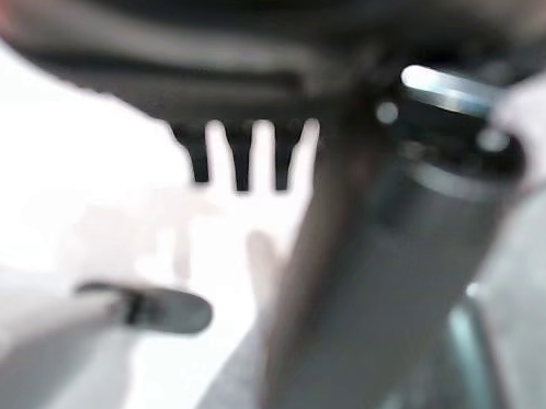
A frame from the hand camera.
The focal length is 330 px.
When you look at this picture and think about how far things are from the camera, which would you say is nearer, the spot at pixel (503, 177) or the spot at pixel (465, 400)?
spot at pixel (503, 177)
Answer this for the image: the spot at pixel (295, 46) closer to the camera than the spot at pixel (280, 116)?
Yes.
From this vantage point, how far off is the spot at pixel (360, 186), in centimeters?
5.0
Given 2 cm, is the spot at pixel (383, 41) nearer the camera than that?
No.
